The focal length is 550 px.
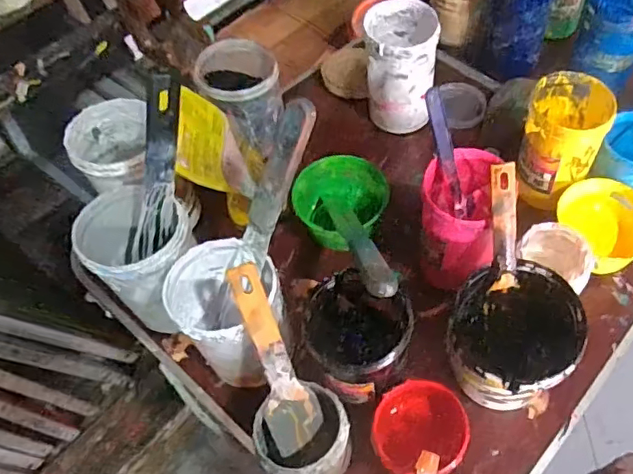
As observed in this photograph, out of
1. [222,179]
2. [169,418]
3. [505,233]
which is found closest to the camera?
[505,233]

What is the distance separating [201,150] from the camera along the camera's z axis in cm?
62.4

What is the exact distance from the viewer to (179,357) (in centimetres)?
63.6

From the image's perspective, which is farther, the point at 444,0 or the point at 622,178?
the point at 444,0

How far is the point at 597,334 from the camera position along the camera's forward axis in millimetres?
580

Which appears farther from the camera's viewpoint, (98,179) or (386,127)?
(386,127)

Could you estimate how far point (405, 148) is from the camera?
31.12 inches

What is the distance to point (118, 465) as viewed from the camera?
116.0cm

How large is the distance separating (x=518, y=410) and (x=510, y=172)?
0.258 m

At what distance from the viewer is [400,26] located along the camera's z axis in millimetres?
724

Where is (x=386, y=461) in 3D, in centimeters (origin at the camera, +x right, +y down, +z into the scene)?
(6.5, 20.6, 49.3)

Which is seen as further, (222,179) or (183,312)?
(222,179)

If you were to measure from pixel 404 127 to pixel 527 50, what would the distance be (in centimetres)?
21.9

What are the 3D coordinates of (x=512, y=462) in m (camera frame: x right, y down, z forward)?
(0.200, 0.231, 0.525)

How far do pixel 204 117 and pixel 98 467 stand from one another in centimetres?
83.0

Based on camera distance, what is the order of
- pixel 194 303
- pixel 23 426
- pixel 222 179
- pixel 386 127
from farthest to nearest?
pixel 23 426 > pixel 386 127 > pixel 222 179 > pixel 194 303

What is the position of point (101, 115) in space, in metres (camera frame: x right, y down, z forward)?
(-0.228, -0.132, 0.658)

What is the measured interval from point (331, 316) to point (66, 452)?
88.5 cm

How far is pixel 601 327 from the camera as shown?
0.583 m

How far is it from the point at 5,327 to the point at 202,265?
560 millimetres

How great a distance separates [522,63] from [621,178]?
24.9 centimetres

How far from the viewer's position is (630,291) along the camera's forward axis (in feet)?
1.968

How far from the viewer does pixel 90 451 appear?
1.172 metres
